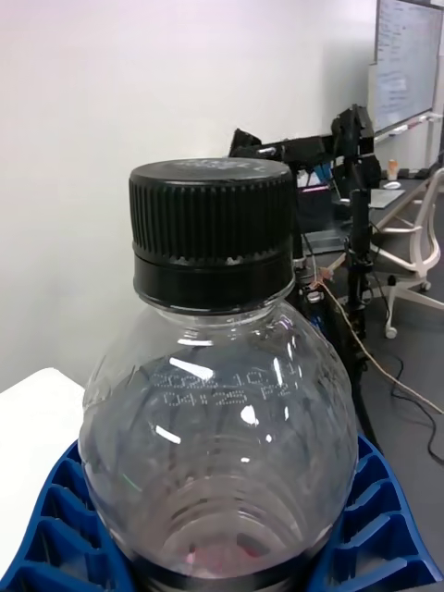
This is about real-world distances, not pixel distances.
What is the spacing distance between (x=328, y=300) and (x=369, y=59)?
10.574ft

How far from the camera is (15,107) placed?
1.184 metres

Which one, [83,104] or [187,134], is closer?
[83,104]

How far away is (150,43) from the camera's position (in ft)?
4.926

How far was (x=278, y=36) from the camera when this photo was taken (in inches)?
83.19

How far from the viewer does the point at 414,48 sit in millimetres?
3086

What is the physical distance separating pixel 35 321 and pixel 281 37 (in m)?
2.106

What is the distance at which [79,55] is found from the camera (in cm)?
130.0

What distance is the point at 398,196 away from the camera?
2109 mm

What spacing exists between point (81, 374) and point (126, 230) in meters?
0.664

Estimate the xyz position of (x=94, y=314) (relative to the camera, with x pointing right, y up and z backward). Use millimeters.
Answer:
(-541, -70, -1585)

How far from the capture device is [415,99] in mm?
3392

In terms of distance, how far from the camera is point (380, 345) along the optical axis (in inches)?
81.52

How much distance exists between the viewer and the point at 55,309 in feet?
4.728

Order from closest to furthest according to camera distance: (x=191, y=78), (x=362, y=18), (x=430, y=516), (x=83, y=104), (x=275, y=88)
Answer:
(x=430, y=516)
(x=83, y=104)
(x=191, y=78)
(x=275, y=88)
(x=362, y=18)

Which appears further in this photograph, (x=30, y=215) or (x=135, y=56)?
(x=135, y=56)

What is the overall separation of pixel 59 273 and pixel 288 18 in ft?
6.638

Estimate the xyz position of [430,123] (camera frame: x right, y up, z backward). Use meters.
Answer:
(2.294, 1.902, -3.883)

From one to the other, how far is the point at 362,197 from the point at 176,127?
1.300m

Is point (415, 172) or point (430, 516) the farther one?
point (415, 172)

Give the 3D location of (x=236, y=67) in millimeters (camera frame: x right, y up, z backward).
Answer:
(93, 1226, -1907)

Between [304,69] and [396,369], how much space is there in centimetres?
198.4

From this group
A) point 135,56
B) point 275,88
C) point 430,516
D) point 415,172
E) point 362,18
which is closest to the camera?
point 430,516
